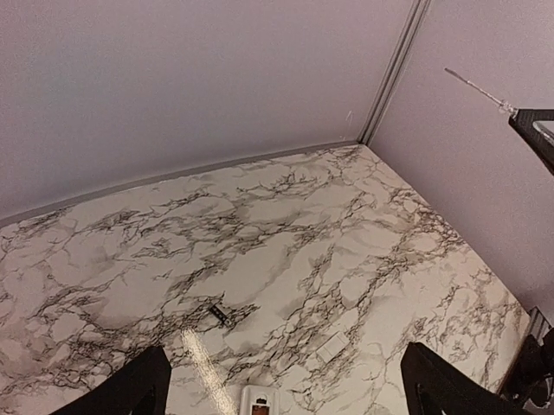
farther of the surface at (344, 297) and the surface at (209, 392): the surface at (344, 297)
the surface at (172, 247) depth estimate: 46.0 cm
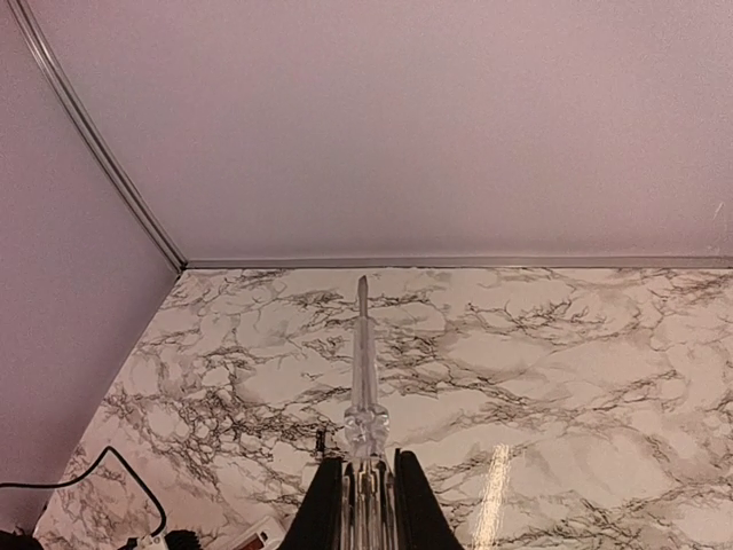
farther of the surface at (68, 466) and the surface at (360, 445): the surface at (68, 466)
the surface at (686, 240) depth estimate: 45.9 cm
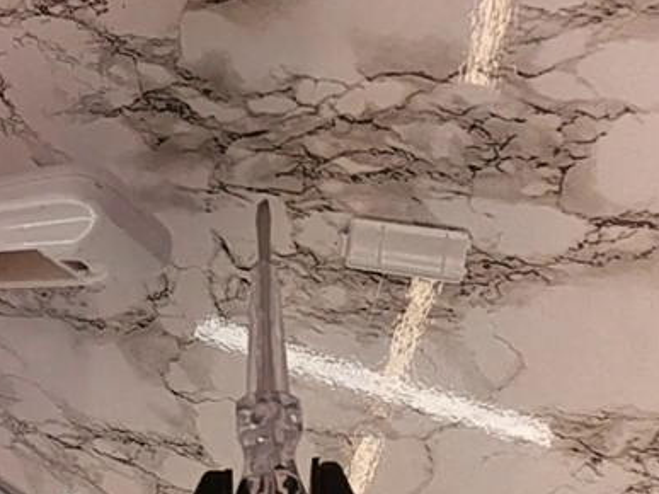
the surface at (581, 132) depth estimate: 24.1 cm
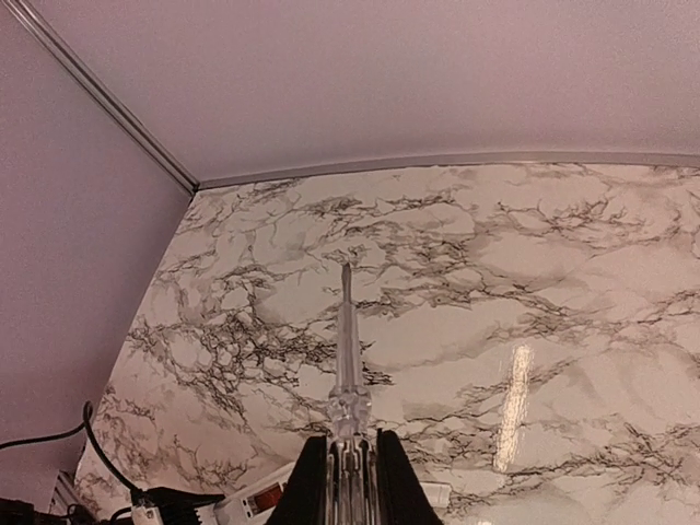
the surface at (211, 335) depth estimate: 55.6 cm
